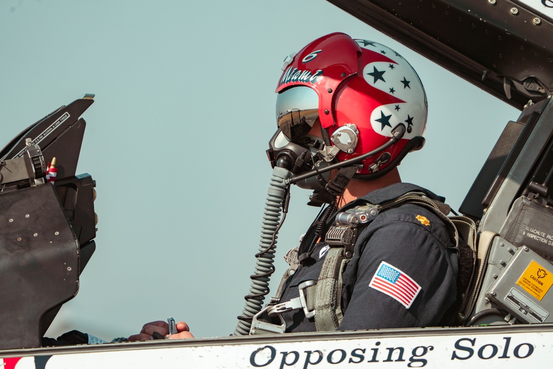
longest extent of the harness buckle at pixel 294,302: 0.10 metres
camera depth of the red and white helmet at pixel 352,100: 1.94 metres
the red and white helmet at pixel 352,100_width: 0.26 metres
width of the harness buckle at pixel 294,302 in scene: 0.05 metres
